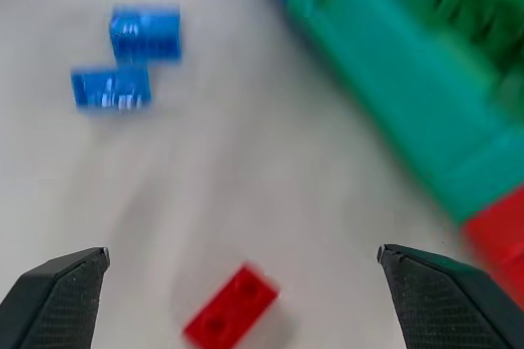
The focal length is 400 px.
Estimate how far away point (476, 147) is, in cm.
12.0
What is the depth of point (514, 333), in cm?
6.1
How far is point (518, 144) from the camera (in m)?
0.112
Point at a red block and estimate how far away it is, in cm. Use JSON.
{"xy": [511, 234], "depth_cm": 11.3}
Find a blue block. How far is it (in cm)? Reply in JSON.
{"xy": [145, 34], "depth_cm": 17.7}
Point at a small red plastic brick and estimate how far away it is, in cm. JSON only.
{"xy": [233, 312], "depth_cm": 13.6}
